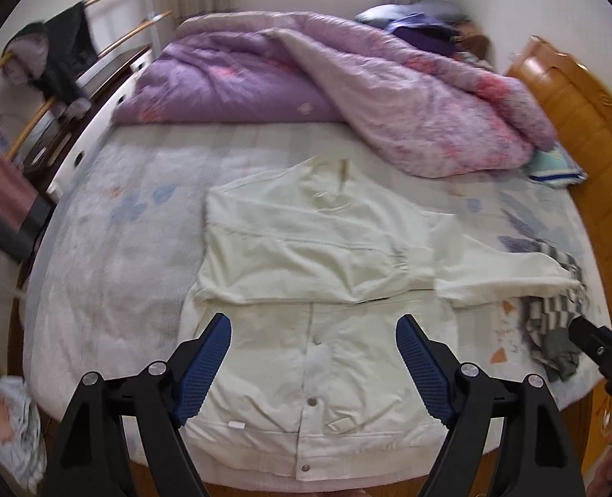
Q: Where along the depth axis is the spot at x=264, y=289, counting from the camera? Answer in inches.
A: 19.5 inches
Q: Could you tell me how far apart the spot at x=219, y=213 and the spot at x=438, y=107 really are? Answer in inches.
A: 29.1 inches
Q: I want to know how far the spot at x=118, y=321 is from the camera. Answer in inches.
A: 17.7 inches
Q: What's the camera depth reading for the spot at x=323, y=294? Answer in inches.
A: 19.6 inches
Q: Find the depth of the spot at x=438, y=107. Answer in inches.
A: 26.6 inches
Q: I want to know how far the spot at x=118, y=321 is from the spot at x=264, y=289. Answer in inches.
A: 13.8 inches
